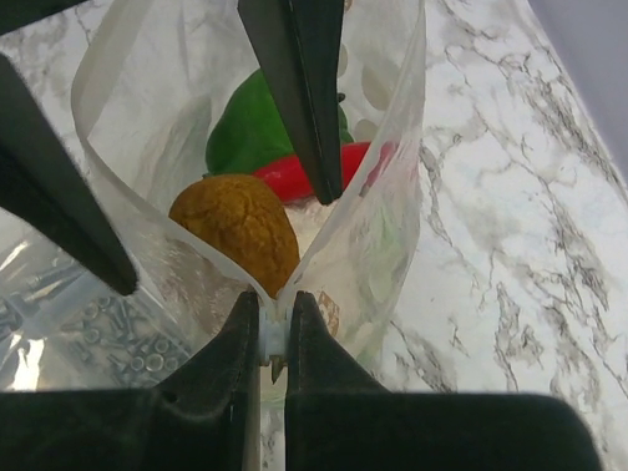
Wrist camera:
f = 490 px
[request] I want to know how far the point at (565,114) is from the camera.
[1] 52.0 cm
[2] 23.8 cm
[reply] [1] 52.0 cm
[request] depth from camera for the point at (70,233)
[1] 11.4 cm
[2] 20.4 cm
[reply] [1] 11.4 cm
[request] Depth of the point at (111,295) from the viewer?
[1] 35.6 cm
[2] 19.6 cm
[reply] [1] 35.6 cm
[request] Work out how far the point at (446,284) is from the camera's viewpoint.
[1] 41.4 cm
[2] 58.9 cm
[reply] [1] 41.4 cm
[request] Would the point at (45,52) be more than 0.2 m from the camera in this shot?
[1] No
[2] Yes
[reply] [2] Yes
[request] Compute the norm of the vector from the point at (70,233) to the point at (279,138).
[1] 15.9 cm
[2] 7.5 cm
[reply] [1] 15.9 cm
